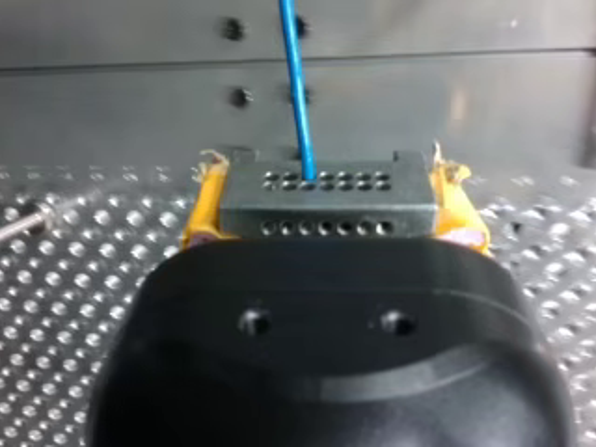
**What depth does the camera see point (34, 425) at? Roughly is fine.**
0.39 m

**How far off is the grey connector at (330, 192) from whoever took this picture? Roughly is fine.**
0.12 m

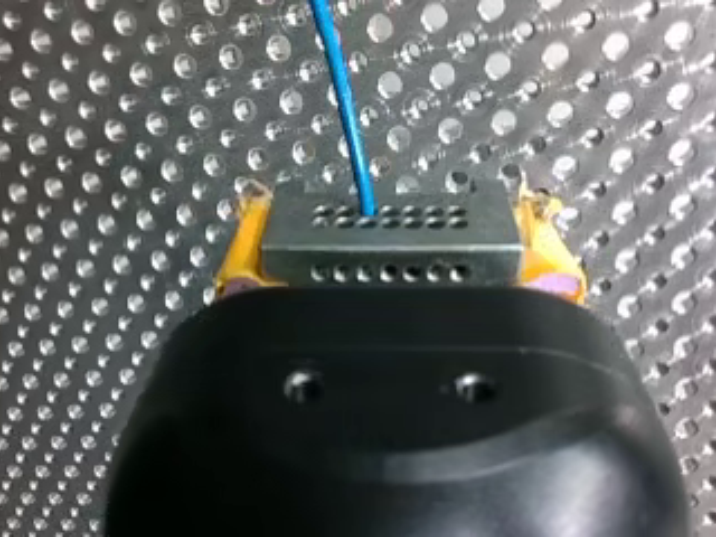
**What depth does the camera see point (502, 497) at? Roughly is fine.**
0.07 m

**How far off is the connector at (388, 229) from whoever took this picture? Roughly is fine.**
0.12 m

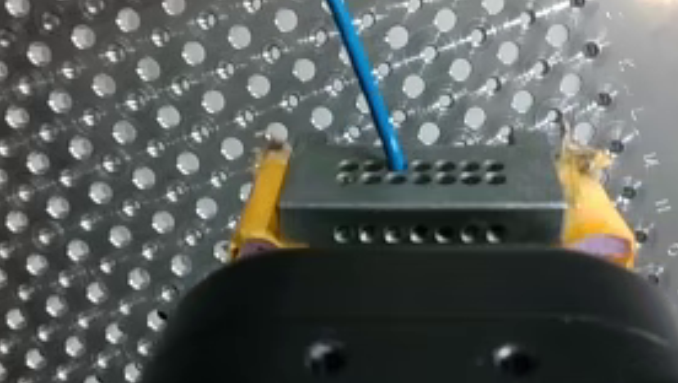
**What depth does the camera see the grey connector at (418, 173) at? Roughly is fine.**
0.12 m

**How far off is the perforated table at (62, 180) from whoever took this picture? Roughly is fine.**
0.33 m

